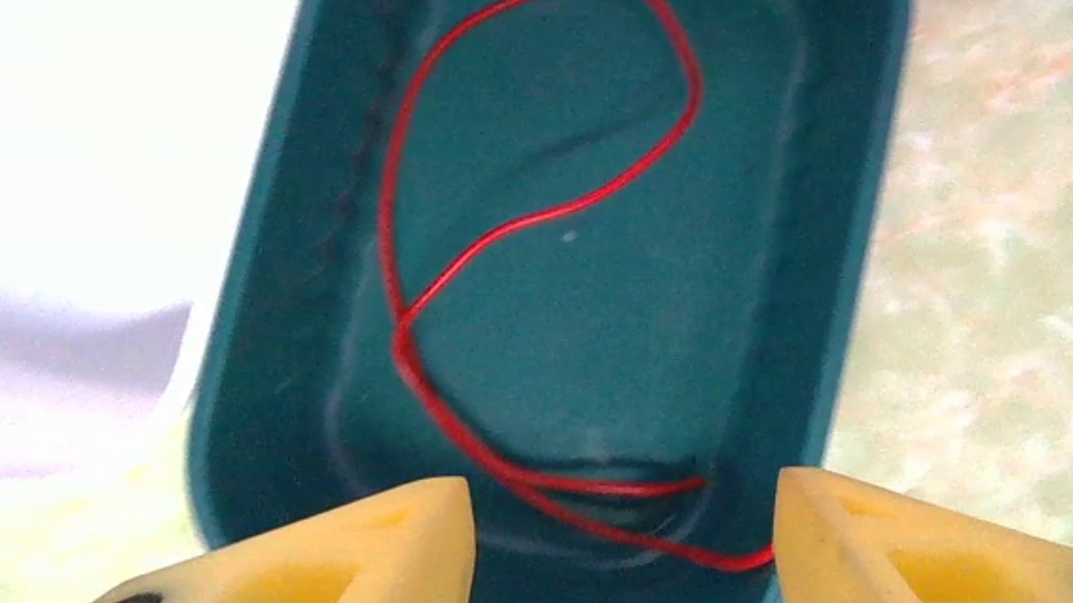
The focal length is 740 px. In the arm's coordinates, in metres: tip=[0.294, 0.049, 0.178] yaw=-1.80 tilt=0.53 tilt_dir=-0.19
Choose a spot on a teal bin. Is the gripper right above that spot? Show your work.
Teal bin: pixel (656, 332)
Where the gripper would land: (635, 372)
Gap right in the image ≈ 0.008 m
Gap up in the image ≈ 0.013 m
Image right, in the arm's axes = (cos(yaw), sin(yaw)) = (cos(-1.80), sin(-1.80)) = (-0.227, -0.974)
Image up, in the arm's axes = (-sin(yaw), cos(yaw)) = (0.974, -0.227)
Move = gap right * image right + gap up * image up = 0.008 * (-0.227, -0.974) + 0.013 * (0.974, -0.227) = (0.011, -0.011) m
Target = tip + move = (0.294, 0.049) + (0.011, -0.011) = (0.305, 0.038) m
Length of the move = sqrt(0.011^2 + (-0.011)^2) = 0.016 m
Lined up (within 0.02 m)? 0.016 < 0.02, so yes
